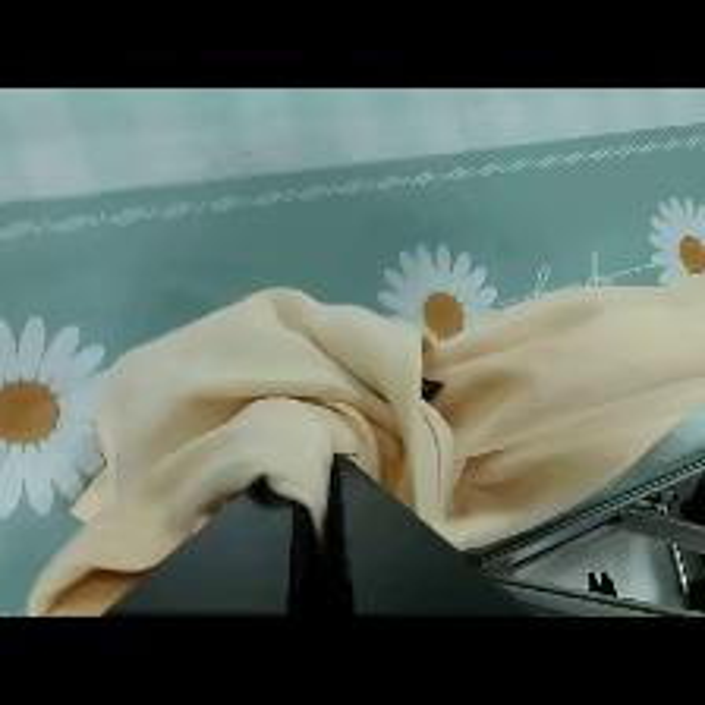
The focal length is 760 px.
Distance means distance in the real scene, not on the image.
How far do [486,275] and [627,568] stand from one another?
10.62 inches

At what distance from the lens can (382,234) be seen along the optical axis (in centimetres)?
57.3

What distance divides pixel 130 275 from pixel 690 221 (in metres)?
0.552

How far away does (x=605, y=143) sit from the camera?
705 mm

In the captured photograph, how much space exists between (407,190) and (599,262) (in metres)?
0.202

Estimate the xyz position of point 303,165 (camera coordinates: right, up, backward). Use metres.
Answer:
(-0.018, 0.147, -0.555)

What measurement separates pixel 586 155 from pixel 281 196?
1.039 ft

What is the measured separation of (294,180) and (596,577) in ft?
1.293

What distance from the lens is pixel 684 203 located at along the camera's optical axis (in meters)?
0.740

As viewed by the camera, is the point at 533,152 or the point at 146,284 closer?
the point at 146,284

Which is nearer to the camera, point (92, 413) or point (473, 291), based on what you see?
point (92, 413)

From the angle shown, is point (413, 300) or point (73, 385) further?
point (413, 300)

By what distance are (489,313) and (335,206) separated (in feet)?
0.499

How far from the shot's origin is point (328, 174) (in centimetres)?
56.3

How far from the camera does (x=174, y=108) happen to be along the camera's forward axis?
0.518m

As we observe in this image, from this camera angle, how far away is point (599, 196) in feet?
2.259

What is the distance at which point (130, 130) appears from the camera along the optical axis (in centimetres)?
50.2

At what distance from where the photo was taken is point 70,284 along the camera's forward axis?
1.516 feet

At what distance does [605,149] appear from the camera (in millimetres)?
704

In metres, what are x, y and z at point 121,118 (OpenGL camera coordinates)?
(-0.137, 0.164, -0.500)

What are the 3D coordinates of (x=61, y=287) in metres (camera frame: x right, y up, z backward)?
(-0.162, 0.047, -0.459)
